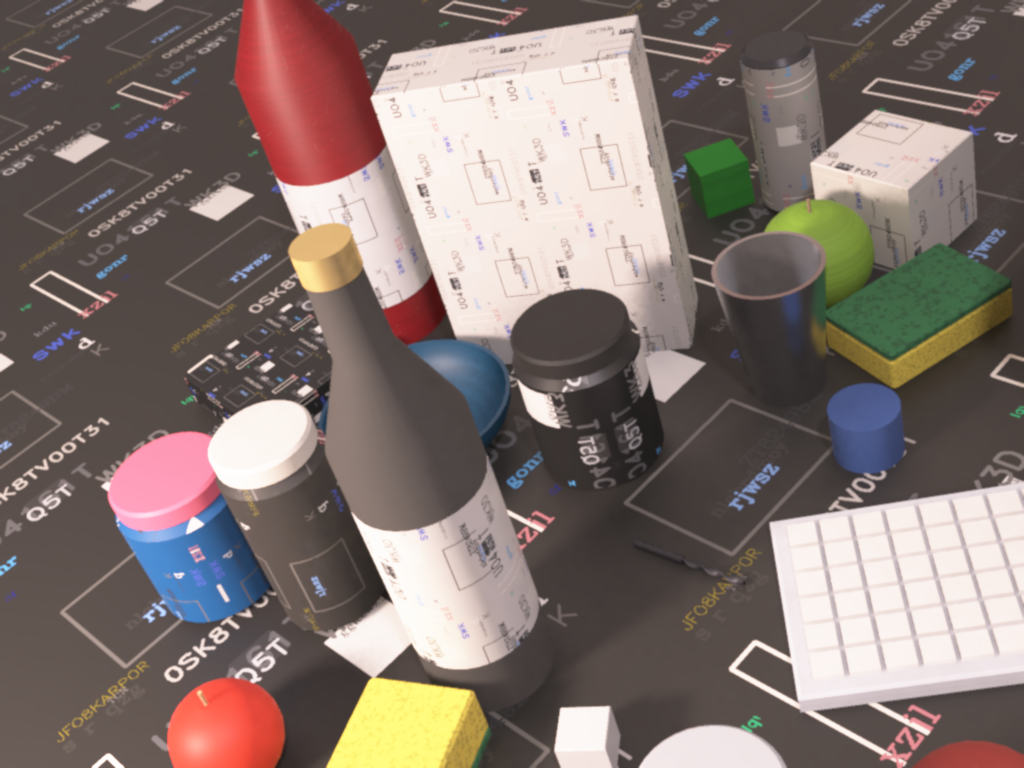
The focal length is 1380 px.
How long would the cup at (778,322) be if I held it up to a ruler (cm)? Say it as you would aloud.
Eleven centimetres.
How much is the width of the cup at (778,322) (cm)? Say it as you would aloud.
Six centimetres.
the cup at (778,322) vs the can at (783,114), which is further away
The can.
